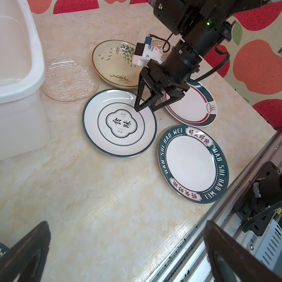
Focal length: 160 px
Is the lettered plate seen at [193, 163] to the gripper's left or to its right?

I'd say right.

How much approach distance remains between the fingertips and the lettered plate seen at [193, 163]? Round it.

Around 10 in to go.

